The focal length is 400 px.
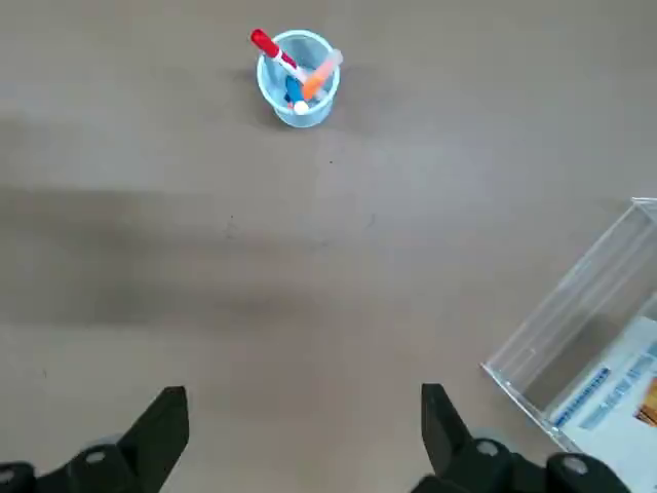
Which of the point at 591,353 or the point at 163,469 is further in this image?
the point at 591,353

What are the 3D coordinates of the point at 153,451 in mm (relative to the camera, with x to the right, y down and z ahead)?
(-51, 59, 115)

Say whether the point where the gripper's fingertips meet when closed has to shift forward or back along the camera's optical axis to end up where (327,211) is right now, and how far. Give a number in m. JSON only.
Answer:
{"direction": "forward", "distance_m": 0.391}

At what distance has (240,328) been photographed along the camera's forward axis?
0.57m

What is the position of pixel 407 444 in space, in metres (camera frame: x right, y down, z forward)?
(0.115, 0.291, 0.587)

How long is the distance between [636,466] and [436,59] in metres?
0.51

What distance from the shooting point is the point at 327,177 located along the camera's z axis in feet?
1.78

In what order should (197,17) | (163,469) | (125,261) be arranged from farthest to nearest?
(125,261), (197,17), (163,469)

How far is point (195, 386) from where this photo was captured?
1.895 feet

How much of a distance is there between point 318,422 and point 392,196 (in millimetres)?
345

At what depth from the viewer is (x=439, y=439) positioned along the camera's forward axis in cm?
11.1

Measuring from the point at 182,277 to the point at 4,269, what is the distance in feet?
0.83

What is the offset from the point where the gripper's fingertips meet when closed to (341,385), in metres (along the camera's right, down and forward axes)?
(0.025, 0.145, 0.421)

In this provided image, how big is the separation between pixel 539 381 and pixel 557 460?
559 millimetres

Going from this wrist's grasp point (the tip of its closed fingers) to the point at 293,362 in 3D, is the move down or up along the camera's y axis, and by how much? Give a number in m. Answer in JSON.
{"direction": "down", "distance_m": 0.109}

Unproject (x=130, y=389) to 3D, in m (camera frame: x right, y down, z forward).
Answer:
(-0.292, 0.208, 0.579)

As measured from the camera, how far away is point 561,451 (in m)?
0.58

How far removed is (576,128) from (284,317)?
0.47 meters

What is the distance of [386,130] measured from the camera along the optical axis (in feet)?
1.75

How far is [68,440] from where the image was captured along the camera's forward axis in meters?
0.59

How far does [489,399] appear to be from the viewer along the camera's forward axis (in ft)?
1.89

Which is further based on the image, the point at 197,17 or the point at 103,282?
the point at 103,282

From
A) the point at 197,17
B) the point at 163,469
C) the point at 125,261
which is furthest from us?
the point at 125,261

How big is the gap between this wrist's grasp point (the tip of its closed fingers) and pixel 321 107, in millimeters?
353

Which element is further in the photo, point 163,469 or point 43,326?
point 43,326

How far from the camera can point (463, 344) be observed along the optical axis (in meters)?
0.57

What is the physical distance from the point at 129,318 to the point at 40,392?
17.9 centimetres
